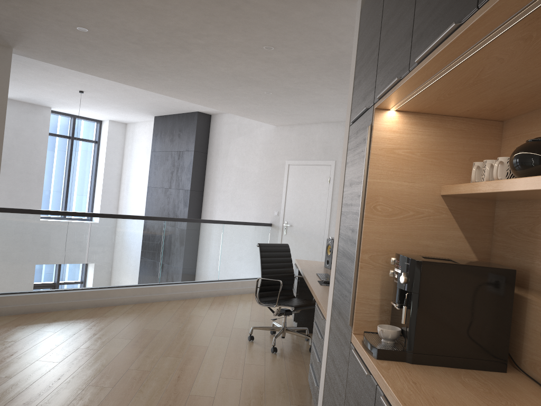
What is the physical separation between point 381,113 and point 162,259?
4.67 metres

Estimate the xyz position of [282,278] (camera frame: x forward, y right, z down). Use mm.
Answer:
(4915, 125, 795)

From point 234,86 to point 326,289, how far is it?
2.67 m

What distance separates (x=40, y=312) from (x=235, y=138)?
450 cm

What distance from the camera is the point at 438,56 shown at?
138cm

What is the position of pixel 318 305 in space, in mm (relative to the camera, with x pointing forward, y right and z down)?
(3334, 344, 728)

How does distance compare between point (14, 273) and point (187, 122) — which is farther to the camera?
point (187, 122)

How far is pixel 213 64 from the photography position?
14.9 feet

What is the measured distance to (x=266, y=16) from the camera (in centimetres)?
327

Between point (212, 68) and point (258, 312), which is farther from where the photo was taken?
point (258, 312)

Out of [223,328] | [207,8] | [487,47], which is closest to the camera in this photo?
[487,47]

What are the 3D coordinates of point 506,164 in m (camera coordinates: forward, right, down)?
(1.75, 0.88, -0.14)

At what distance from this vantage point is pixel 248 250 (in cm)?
732

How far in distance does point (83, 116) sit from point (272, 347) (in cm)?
828

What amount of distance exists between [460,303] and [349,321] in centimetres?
55

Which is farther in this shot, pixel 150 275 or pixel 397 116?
pixel 150 275

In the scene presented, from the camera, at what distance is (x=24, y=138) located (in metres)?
9.63

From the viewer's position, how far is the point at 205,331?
4935 millimetres

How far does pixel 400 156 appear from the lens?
2123 mm

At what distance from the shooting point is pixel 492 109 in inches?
76.0

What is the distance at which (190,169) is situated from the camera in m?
8.76

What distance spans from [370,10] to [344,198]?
1.01 metres

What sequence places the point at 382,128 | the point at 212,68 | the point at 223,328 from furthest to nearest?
the point at 223,328, the point at 212,68, the point at 382,128
